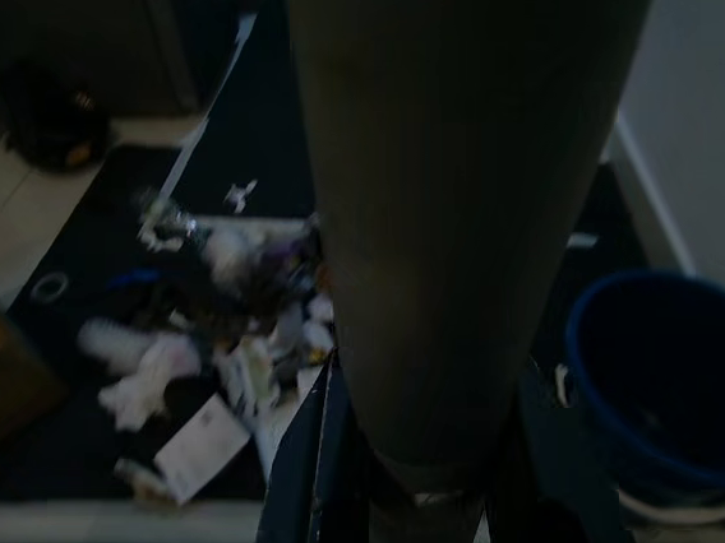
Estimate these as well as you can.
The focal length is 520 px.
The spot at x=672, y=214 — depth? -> It's about 109.8 cm away.
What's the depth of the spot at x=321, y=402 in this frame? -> It's roughly 8.5 cm from the lens.
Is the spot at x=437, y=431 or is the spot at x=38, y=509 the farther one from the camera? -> The farther one is the spot at x=38, y=509.
